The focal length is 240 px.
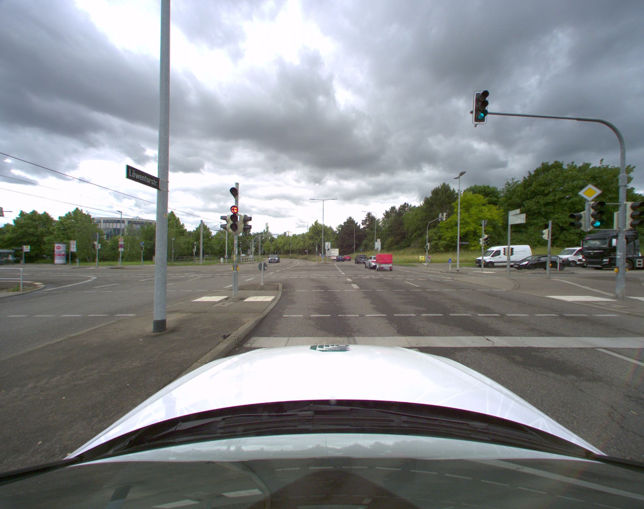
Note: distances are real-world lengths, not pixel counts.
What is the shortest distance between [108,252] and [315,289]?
65691 millimetres

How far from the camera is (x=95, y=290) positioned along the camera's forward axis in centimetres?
1101

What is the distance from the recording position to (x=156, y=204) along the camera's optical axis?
4360 millimetres

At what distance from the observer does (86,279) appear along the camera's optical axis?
16.4m

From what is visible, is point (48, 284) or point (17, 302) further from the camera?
point (48, 284)

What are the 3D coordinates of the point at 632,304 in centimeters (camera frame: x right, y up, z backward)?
(879, -145, -692)

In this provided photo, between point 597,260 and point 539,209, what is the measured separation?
2593 cm

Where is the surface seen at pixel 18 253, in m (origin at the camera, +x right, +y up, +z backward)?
(-65.86, -0.03, -51.43)

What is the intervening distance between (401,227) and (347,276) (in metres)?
51.6

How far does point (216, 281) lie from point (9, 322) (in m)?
8.41

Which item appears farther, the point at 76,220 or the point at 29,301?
the point at 76,220

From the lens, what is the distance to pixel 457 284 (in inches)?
473

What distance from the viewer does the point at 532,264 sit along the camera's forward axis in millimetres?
22032

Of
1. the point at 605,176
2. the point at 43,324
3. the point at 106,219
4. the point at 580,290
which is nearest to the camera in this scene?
the point at 43,324

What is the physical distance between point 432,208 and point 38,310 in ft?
186

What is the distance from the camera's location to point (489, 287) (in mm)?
10615

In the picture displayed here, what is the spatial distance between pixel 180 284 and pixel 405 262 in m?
34.1

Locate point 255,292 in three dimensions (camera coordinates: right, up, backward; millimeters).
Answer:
(-2834, -1523, -9539)

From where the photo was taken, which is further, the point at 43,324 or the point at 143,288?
the point at 143,288

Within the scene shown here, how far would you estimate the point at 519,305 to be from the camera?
6916 mm

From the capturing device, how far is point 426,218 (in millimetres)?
53699

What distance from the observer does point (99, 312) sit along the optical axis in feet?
21.6

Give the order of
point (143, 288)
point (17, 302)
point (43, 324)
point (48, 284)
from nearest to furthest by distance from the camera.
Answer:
point (43, 324), point (17, 302), point (143, 288), point (48, 284)
